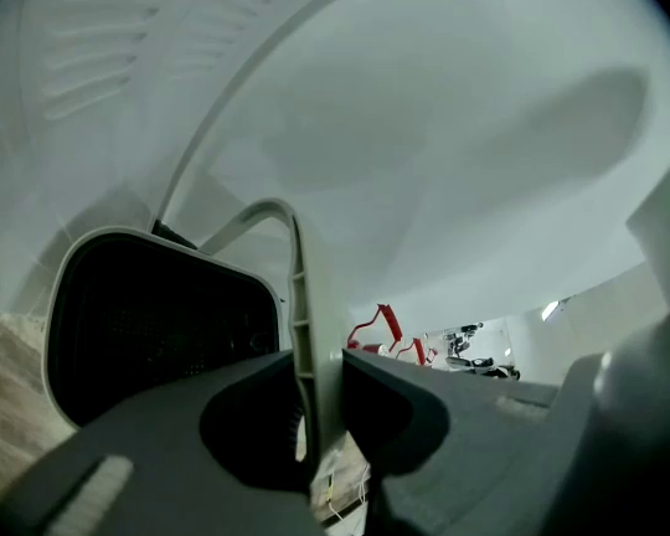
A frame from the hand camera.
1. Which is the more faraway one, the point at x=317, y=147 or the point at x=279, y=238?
The point at x=279, y=238 is deeper.
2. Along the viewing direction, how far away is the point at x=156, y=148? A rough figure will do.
I'd estimate 0.14 m.
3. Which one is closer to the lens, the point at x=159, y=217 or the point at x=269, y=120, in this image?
That would be the point at x=269, y=120.
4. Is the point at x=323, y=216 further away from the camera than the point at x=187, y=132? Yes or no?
Yes
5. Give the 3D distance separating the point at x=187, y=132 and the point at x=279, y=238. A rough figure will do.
That's roughly 0.25 m.
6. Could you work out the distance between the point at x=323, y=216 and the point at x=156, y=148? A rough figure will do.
It's about 0.26 m.
